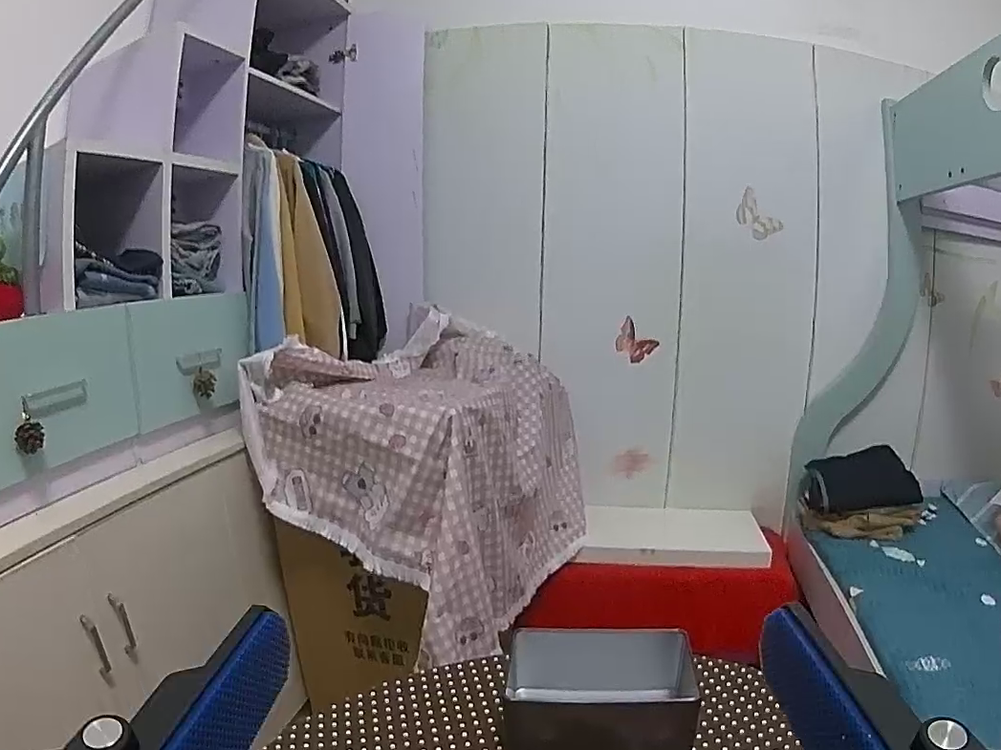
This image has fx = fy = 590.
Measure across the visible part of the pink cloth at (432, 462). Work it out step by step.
Real span ≈ 79.3 cm
Endpoints: (305, 345), (551, 572)
Span in pixels = sqrt((551 - 305)^2 + (572 - 345)^2) = 335 px
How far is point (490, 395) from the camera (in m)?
1.198
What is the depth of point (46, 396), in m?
0.692
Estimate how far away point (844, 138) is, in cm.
139.8
